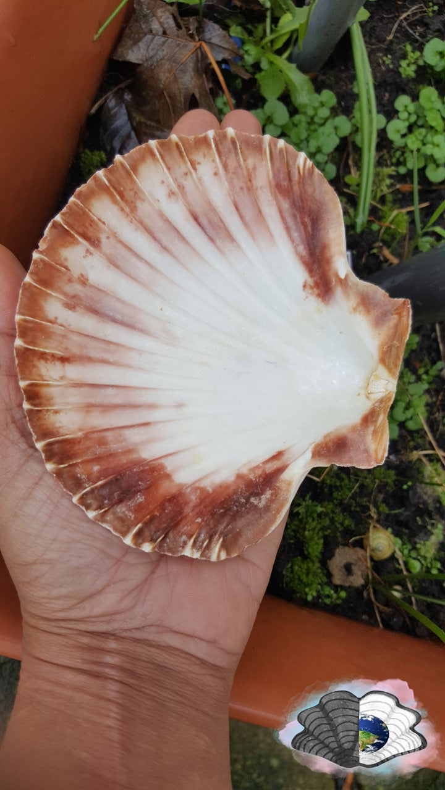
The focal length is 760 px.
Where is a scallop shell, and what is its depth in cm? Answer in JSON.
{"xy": [203, 341], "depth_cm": 22.6}
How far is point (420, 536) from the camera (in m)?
0.314
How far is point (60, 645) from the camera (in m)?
0.241
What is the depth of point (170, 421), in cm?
22.5
